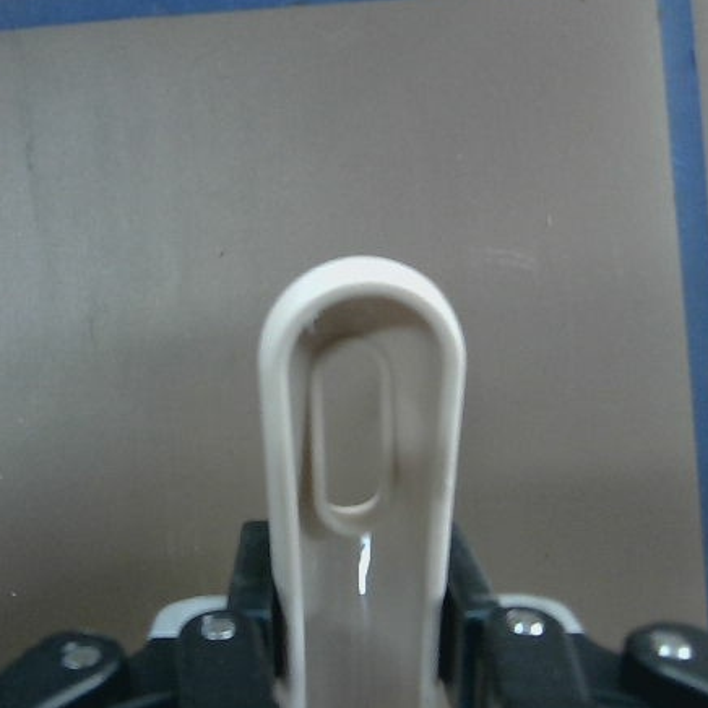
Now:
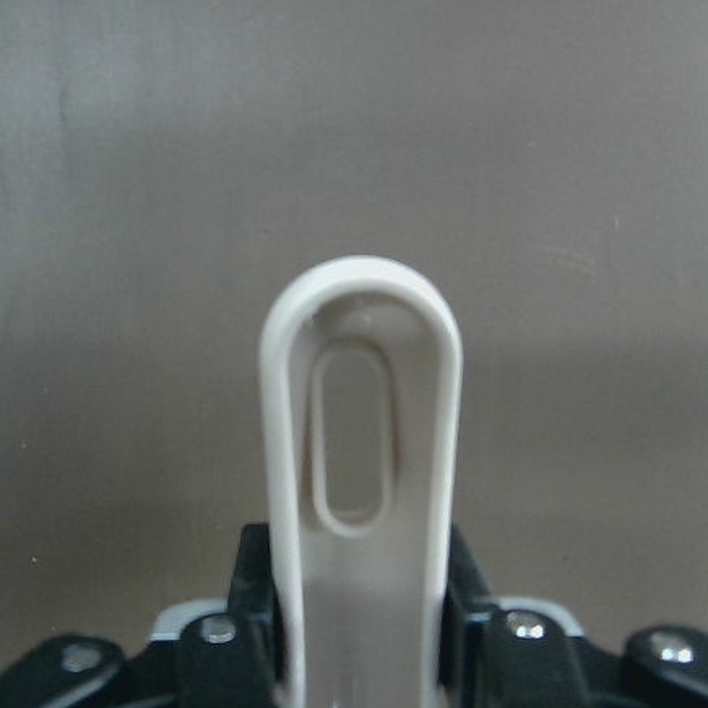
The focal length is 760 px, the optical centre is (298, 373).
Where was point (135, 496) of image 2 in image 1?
[111, 521]
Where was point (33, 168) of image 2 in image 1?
[3, 213]
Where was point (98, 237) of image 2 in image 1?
[65, 272]
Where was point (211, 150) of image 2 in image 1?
[166, 184]
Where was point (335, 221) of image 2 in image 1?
[285, 240]
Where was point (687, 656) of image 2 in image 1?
on the gripper
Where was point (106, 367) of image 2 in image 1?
[77, 394]
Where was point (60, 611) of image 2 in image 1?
hidden
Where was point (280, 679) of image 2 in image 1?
moved
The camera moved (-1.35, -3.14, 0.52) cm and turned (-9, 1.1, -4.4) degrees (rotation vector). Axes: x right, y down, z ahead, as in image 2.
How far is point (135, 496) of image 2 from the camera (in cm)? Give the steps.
In image 1: (111, 521)
Lens distortion: small
With the camera's turn undone = (111, 521) rotated by (9, -1.1, 4.4) degrees = (92, 385)
Disparity in y = 385 - 496 = -111 px
Pixels from centre = 385 - 373 = 12 px
Depth = (focal length * move down - pixels from centre * move ahead) / disparity = (760 * (-3.14) - 12 * 0.52) / (-111) = (-2386.4 - 6.24) / (-111) = -2392.64 / (-111) = 21.6 cm
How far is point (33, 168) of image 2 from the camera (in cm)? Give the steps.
In image 1: (3, 213)
Lens distortion: small
With the camera's turn undone = (3, 213) rotated by (9, -1.1, 4.4) degrees = (-11, 57)
Disparity in y = 57 - 168 = -111 px
Pixels from centre = 57 - 373 = -316 px
Depth = (focal length * move down - pixels from centre * move ahead) / disparity = (760 * (-3.14) - (-316) * 0.52) / (-111) = (-2386.4 - (-164.32)) / (-111) = -2222.08 / (-111) = 20.0 cm
